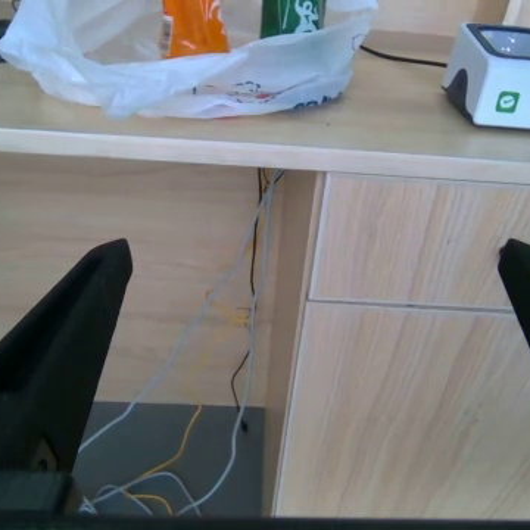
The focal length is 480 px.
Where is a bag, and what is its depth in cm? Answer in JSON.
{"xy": [89, 65], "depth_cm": 31.3}
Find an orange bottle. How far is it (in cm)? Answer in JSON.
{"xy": [193, 36], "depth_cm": 44.6}
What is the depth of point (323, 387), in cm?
53.7
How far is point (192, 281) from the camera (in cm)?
103.3
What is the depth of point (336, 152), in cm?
36.0
